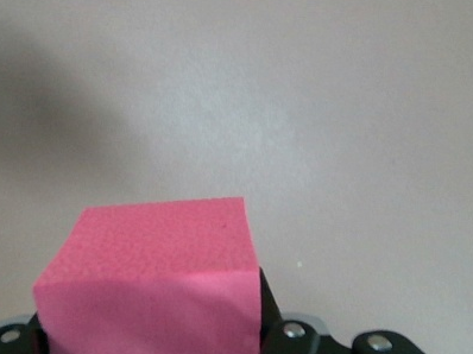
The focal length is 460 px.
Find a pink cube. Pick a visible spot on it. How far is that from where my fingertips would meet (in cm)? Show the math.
Where the fingertips would meet: at (165, 284), depth ≈ 16.4 cm
Pink cube: at (149, 294), depth ≈ 11.0 cm
Forward = object depth - fingertip depth = 11.0 - 16.4 = -5.4 cm
Right of the fingertips ≈ 0.0 cm
Down from the fingertips ≈ -1.7 cm
Total distance = sqrt(forward^2 + right^2 + down^2) = sqrt((-5.4)^2 + 0.0^2 + (-1.7)^2) = 5.7 cm
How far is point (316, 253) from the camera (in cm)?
39.9
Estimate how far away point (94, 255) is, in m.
0.126
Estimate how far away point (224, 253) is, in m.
0.121
